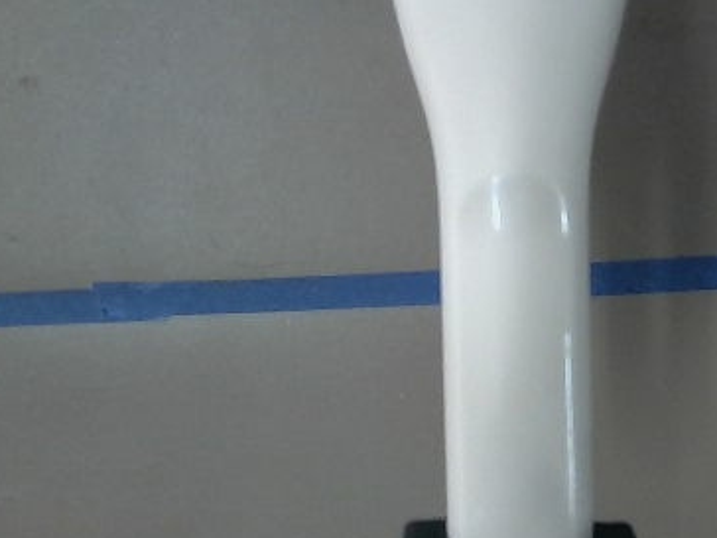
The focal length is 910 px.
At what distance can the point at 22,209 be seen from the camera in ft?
0.756

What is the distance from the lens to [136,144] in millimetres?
221

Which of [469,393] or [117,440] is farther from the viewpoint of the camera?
[117,440]

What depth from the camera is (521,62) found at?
0.464 feet

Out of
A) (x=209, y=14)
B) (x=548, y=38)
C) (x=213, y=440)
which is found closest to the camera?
(x=548, y=38)

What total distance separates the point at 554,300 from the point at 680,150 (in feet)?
0.287

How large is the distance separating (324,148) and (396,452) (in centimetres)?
8.9

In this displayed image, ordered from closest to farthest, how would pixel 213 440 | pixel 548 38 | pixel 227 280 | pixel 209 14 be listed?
pixel 548 38
pixel 209 14
pixel 227 280
pixel 213 440

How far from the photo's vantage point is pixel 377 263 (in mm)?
229

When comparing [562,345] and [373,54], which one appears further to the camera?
[373,54]

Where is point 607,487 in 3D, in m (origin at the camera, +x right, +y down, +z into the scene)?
(0.070, 0.062, 0.254)

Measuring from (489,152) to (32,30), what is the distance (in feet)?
0.395

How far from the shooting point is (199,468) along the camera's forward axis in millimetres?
260

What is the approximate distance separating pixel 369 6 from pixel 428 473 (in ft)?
0.421

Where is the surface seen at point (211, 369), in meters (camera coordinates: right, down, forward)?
(-0.038, 0.026, 0.246)

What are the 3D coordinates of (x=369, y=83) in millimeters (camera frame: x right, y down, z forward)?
(3, -43, 210)

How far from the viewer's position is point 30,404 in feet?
0.838

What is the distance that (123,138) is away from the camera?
221 millimetres

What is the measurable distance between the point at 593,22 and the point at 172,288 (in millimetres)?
134

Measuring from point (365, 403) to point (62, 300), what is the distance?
8.2 cm

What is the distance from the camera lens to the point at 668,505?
255 mm

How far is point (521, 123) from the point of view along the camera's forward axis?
143mm

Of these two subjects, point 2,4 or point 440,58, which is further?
point 2,4
